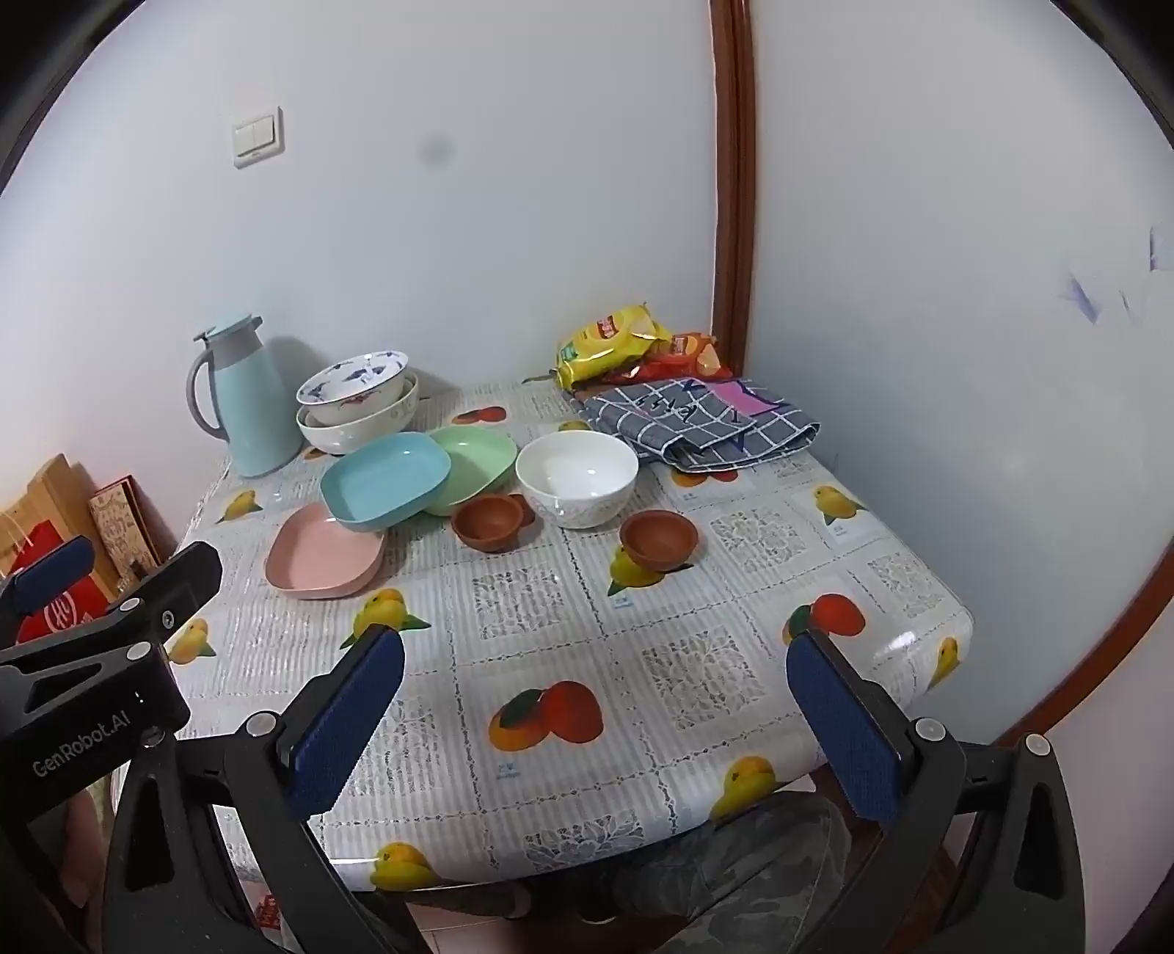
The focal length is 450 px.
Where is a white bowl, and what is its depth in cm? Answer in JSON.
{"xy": [577, 478], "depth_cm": 49.4}
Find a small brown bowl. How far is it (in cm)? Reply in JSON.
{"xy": [486, 521], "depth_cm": 45.0}
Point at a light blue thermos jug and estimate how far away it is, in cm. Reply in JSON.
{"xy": [254, 409], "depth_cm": 50.7}
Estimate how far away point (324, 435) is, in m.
0.516
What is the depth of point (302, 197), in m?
0.462
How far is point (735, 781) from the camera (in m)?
0.258
